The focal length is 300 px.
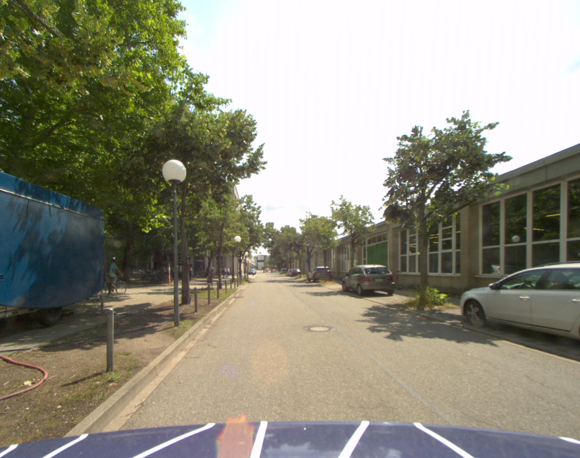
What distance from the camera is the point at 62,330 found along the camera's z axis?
6358 millimetres

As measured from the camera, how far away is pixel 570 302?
5426mm

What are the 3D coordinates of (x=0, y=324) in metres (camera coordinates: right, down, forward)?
(-5.06, 1.64, 4.62)

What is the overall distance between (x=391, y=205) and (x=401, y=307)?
437 cm

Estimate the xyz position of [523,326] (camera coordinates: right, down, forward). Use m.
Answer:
(4.51, 1.93, 6.03)

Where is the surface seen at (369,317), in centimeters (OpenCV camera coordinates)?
(257, 295, 979)

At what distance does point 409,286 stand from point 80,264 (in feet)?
59.0

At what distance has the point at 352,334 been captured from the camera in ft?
23.8

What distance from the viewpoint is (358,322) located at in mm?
8991

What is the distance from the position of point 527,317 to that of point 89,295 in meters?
9.77

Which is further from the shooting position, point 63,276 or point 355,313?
point 355,313

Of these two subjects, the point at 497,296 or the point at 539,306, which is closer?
the point at 539,306

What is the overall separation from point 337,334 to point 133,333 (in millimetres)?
4894

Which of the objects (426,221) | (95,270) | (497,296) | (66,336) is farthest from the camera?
(426,221)

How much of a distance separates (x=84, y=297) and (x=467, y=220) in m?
14.7

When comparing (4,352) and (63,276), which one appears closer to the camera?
(4,352)

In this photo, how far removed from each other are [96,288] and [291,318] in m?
5.80

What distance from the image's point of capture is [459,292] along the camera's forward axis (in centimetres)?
1459

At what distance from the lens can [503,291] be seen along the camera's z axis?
6847mm

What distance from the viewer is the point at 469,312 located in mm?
7549

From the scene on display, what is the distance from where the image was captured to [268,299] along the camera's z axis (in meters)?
15.2

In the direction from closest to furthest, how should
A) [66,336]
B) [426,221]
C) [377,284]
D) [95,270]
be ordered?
[66,336], [95,270], [426,221], [377,284]

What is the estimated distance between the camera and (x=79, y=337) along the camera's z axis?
18.8 feet
